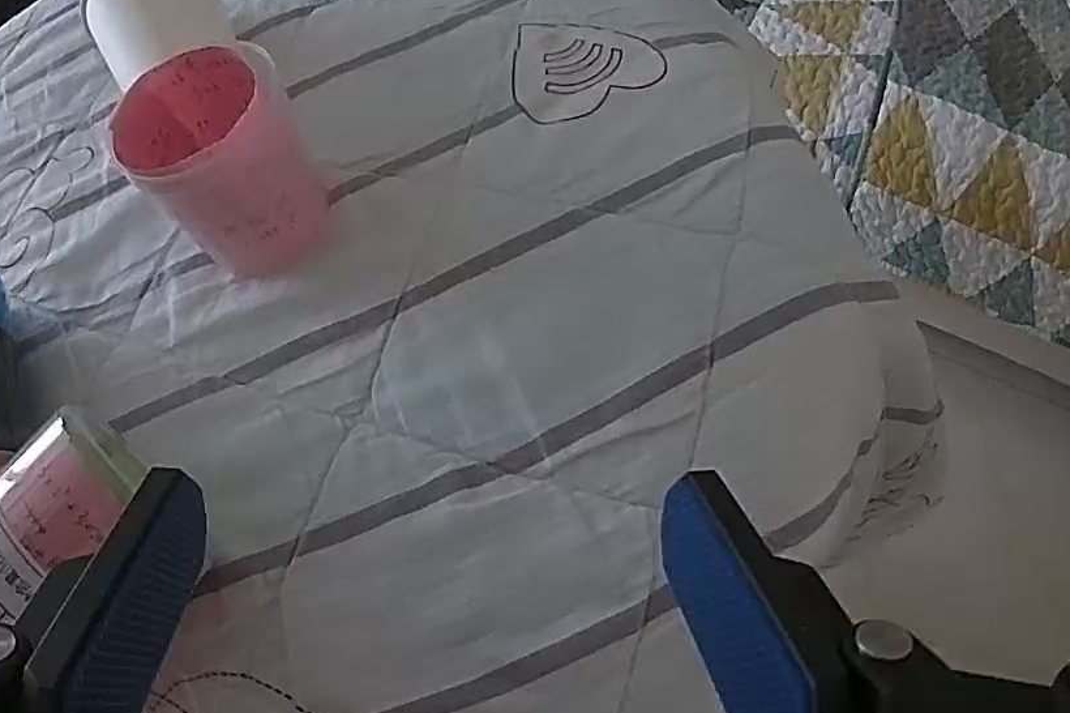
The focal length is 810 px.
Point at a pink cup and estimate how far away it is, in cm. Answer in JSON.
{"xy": [223, 157], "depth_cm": 25.4}
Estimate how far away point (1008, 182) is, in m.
0.61
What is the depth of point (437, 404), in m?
0.25
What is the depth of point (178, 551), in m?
0.10
